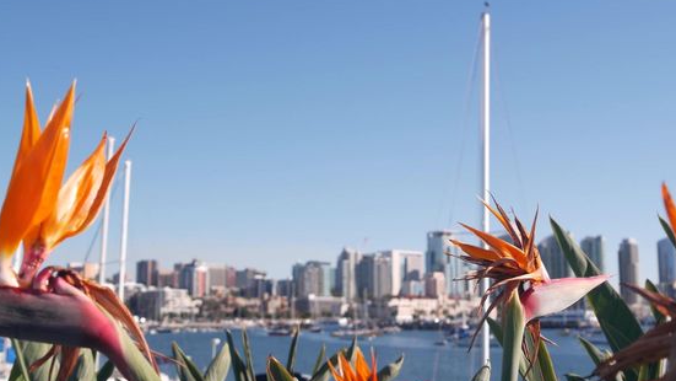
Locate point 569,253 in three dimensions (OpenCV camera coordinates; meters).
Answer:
(0.36, 0.10, 1.25)

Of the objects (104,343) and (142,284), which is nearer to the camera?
(104,343)

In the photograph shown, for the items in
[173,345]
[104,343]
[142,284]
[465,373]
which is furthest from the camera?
[142,284]

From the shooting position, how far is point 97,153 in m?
0.83

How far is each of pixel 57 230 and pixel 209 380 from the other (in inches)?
48.6

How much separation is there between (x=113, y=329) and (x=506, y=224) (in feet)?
1.77

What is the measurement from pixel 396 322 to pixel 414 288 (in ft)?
21.3

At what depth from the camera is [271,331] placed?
66.3 meters

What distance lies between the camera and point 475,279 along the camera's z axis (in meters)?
1.06

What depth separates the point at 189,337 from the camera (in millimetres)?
62690

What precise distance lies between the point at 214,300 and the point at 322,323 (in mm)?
10122

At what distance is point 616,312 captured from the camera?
116 cm

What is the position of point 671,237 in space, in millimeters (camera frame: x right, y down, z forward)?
(553, 78, 1335)

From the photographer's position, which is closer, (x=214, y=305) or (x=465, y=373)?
(x=465, y=373)

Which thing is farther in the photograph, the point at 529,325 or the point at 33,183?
the point at 529,325

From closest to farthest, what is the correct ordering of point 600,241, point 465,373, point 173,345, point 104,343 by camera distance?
point 104,343 → point 173,345 → point 600,241 → point 465,373

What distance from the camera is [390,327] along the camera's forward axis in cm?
6907

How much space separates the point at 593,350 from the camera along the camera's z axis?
142 centimetres

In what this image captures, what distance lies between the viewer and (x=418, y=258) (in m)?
77.0

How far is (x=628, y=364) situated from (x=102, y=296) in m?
0.43

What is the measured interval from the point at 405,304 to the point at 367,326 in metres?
7.58

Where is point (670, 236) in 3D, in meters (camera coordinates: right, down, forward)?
(0.56, 0.08, 1.35)

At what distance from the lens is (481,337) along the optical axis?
289 inches
